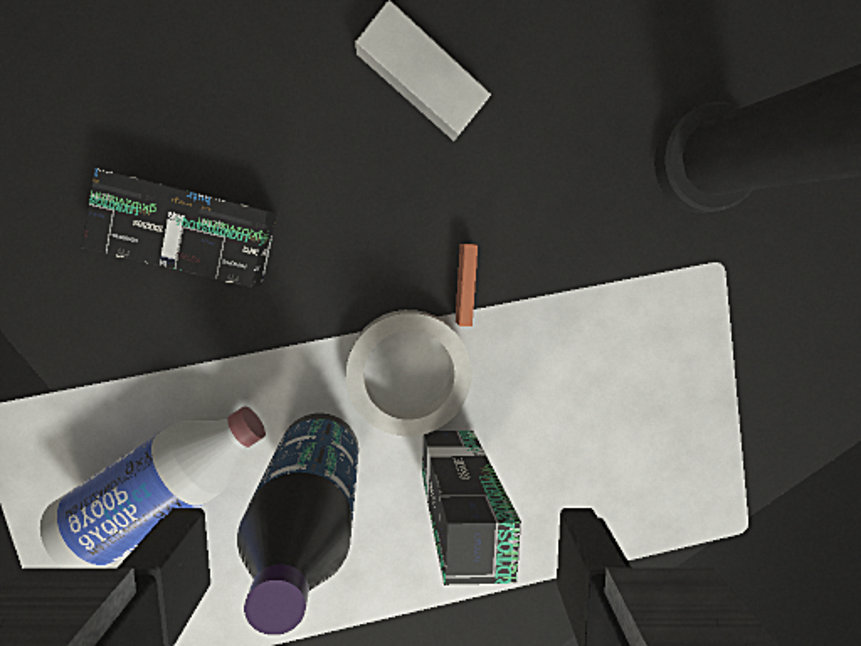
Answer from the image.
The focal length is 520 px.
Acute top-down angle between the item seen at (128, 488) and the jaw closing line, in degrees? 33
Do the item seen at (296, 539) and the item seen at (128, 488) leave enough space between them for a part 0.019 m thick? No.
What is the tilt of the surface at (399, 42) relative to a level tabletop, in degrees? 0
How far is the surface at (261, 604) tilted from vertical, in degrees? 90
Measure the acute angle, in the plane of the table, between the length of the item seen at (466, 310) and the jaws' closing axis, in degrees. 87
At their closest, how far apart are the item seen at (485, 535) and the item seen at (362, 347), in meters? 0.006
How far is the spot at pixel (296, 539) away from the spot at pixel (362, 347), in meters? 0.171
